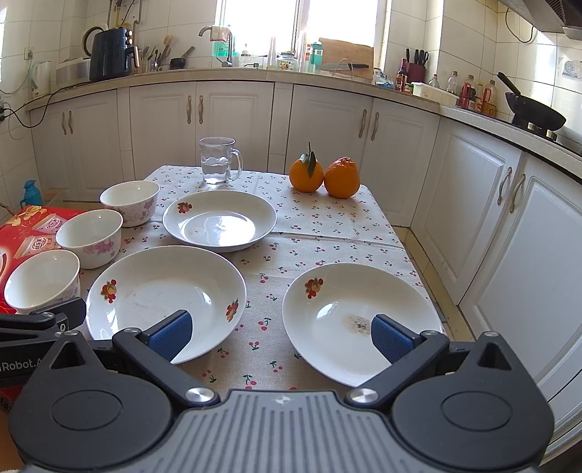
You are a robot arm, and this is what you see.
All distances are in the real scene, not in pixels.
- Report the point-to-point distance between pixel <47, 218> and pixel <229, 256>.
- roughly 47.6 centimetres
- Report the point-to-point distance between pixel <458, 47> and pixel <352, 70>.
- roughly 70.2 centimetres
- Report the point-to-point distance between pixel <154, 225> and pixel <88, 256>.
- roughly 15.1 centimetres
- Is pixel <229, 256> out past 30 centimetres from the camera? Reply YES or NO.
- YES
- I want to know how far pixel <154, 225> is from the camera.
- Pixel <154, 225> sits about 43.2 centimetres away.
- Find the distance between pixel <88, 256> and the camera.
- Depth: 29.1 centimetres.
- Pixel <352, 70> is how far from the camera?
- Somewhere near 142.1 centimetres.
- nearer the camera? pixel <217, 271> or pixel <458, 47>
- Pixel <217, 271> is the nearer one.
